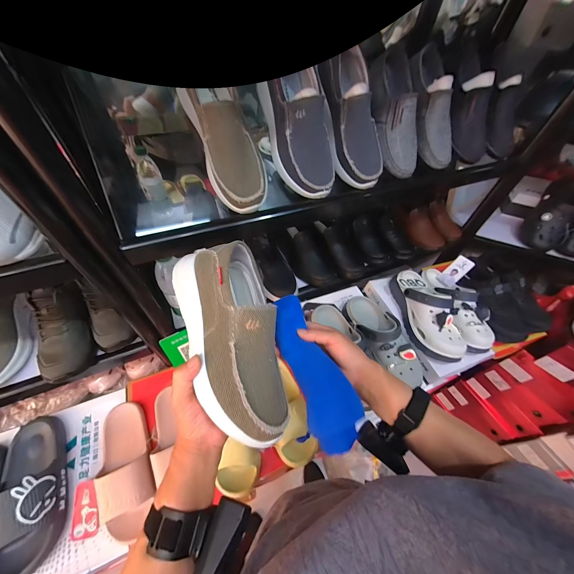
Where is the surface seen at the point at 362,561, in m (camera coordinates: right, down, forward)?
(0.056, 0.204, 0.180)

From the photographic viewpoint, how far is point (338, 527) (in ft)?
0.674

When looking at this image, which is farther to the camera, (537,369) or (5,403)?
(537,369)

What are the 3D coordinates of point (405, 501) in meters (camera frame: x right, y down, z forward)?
(0.101, 0.183, 0.206)

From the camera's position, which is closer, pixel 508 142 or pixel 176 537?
pixel 176 537

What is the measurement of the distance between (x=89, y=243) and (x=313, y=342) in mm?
344

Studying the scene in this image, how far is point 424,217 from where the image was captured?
0.828m

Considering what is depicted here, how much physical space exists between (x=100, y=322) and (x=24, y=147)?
387mm

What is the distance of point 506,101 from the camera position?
1.917ft

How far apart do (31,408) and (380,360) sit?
0.853 m

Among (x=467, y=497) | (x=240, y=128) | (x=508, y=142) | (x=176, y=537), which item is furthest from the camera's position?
(x=508, y=142)

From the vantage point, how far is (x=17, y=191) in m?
0.260

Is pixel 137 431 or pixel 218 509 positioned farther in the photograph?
pixel 137 431

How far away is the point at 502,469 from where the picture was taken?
0.263 m

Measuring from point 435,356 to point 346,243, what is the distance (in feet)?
1.271

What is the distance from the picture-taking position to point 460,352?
0.562 meters

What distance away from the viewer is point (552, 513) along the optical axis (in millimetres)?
172

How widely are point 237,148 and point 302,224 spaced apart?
40.3 cm

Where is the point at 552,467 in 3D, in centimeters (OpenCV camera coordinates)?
(86.8, 58.9, 79.3)

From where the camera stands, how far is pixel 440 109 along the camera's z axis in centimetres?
51.8

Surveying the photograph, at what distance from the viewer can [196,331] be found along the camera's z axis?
0.300 m

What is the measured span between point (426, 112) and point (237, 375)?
2.143 feet

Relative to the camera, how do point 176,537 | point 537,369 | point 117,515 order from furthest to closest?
1. point 537,369
2. point 117,515
3. point 176,537
